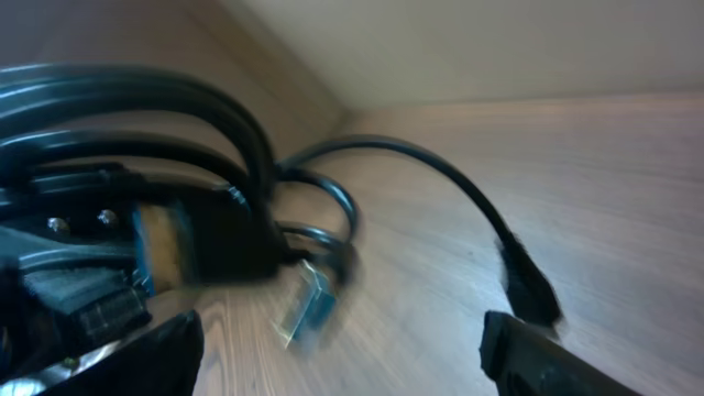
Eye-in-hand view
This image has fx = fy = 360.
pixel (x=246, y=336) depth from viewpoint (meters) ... 0.632
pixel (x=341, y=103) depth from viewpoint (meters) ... 1.002
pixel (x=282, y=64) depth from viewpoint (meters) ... 0.931
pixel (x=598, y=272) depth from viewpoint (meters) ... 0.281
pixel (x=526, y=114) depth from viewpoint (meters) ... 0.453
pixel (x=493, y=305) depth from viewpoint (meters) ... 0.329
